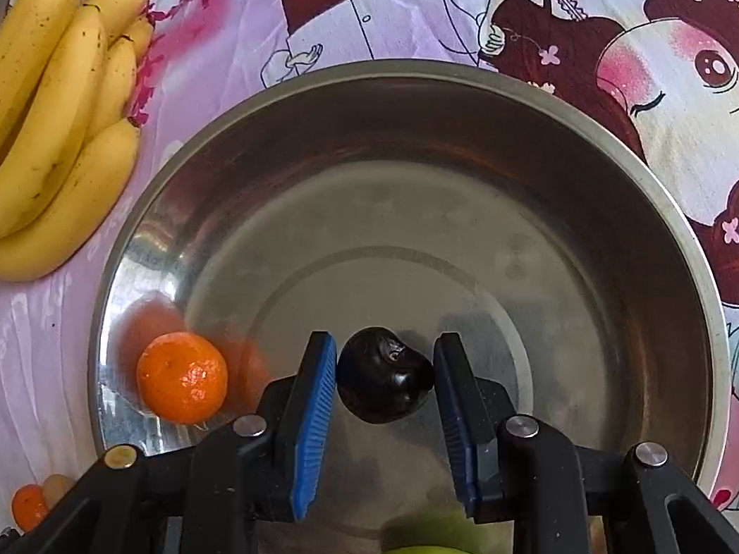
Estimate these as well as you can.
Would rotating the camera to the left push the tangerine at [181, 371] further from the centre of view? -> no
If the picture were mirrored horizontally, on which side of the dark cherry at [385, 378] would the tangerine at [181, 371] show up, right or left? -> right
